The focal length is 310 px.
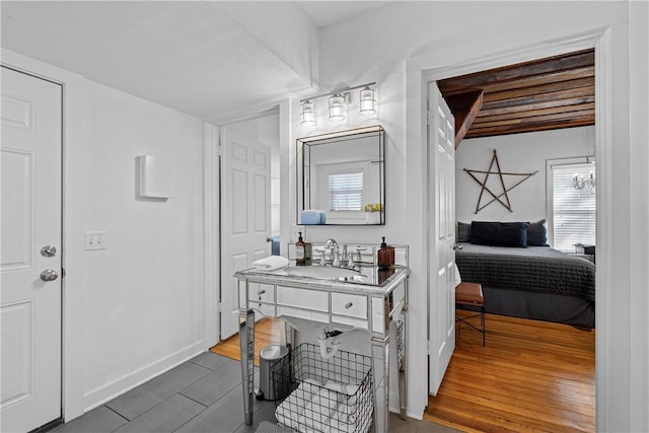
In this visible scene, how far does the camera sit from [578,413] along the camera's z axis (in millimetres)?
1866

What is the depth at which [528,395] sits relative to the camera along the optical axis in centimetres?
204

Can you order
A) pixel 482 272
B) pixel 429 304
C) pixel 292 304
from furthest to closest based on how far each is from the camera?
pixel 482 272 → pixel 429 304 → pixel 292 304

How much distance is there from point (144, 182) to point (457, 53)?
7.13 ft

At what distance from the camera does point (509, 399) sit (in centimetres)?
201

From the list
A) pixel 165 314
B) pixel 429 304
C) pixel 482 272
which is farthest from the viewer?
pixel 482 272

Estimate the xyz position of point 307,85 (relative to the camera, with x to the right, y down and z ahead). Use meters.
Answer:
(-0.11, -0.89, 2.12)

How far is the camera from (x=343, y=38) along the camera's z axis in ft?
7.04

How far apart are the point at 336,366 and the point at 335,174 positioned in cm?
127

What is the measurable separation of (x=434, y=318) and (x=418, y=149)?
3.51 feet

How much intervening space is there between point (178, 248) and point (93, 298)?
2.24ft

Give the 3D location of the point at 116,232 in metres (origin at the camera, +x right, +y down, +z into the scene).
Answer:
(-1.40, 0.11, 2.10)

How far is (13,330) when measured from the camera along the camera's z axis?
5.32ft

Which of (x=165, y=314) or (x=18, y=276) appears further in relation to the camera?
(x=165, y=314)

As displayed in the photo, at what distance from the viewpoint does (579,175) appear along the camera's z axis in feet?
15.5

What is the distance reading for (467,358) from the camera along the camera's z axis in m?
2.58

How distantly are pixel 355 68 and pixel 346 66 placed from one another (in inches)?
2.9

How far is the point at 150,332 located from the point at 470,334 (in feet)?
9.37

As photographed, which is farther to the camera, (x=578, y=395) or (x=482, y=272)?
(x=482, y=272)

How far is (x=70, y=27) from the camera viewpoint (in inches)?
55.9

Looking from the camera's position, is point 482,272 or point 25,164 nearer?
point 25,164

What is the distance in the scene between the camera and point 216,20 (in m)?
1.45

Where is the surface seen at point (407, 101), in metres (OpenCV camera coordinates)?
(0.50, -0.69, 1.88)
